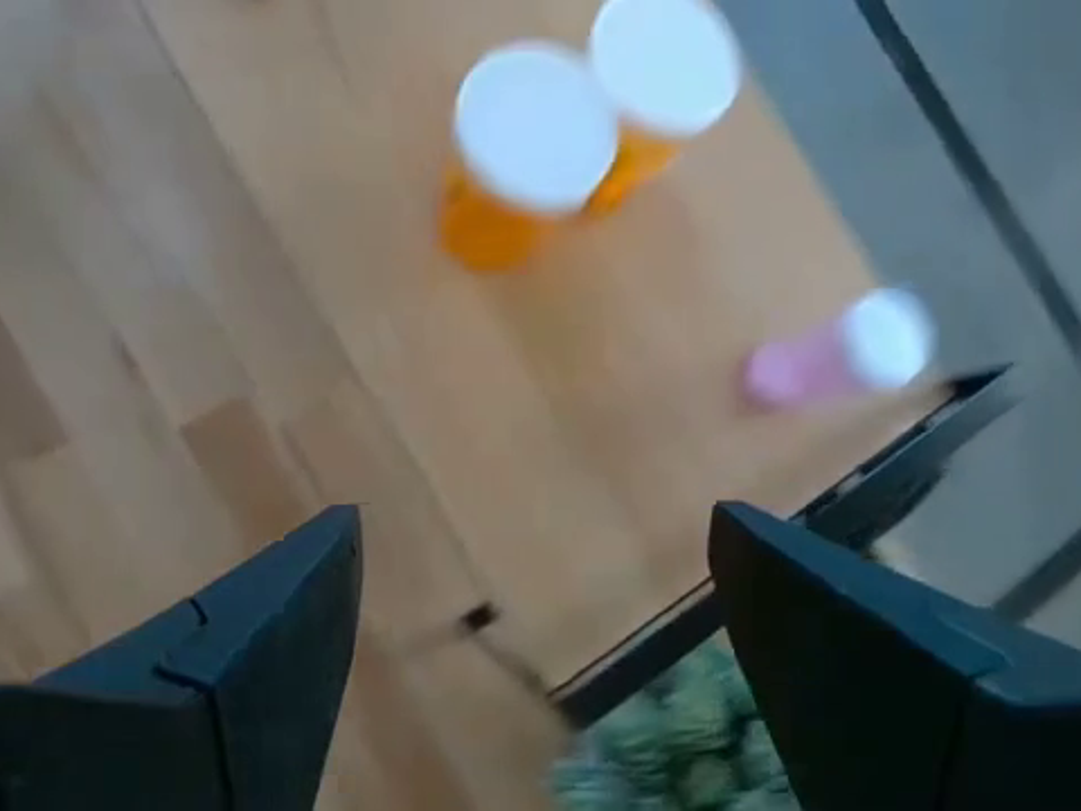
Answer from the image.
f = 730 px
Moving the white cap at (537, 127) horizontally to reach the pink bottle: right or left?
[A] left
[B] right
B
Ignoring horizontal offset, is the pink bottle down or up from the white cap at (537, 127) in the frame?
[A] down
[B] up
A
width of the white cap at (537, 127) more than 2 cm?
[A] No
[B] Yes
B
